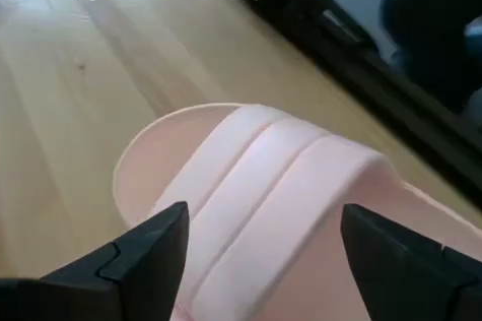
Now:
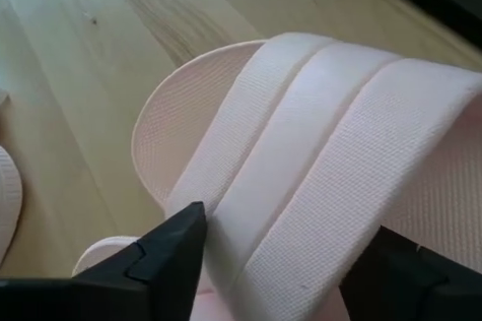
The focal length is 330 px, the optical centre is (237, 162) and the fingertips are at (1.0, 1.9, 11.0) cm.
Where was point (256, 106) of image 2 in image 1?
[222, 157]
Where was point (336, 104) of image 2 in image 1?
[281, 163]
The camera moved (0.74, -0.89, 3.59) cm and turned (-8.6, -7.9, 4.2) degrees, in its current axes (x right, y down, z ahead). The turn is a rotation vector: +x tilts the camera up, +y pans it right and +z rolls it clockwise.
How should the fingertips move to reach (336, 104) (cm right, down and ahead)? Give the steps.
In image 1: (281, 163)
Lens distortion: small
Without the rotation = (281, 163) rotated by (8.6, 7.9, -4.2) degrees = (327, 107)
Parallax in x = 327 - 336 = -9 px, too small to triangulate
Depth by eye ≈ 9.1 cm
Right of the camera = (x - centre x) × depth / focal length = (336 - 237) × 9.1 / 330 = 2.7 cm
Down from the camera = (y - centre y) × depth / focal length = (104 - 162) × 9.1 / 330 = -1.6 cm
From the fingertips = (right, down, depth) - fingertips = (2.7, -1.6, 9.1) - (1.0, 1.9, 11.0) = (1.7, -3.5, -1.9) cm
Is that point where the fingertips would close? no
